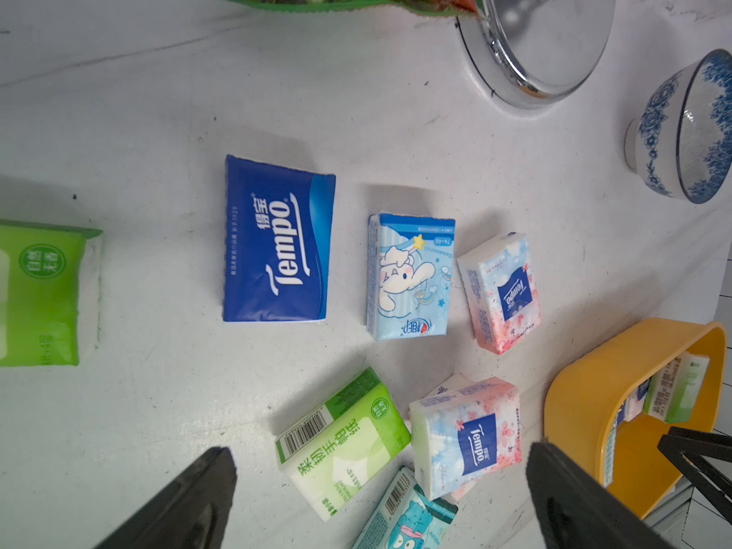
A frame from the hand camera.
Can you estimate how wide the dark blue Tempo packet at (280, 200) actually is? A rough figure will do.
2 inches

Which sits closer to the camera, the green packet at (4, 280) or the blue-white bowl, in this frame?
The green packet

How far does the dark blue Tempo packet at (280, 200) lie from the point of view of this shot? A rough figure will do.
6 inches

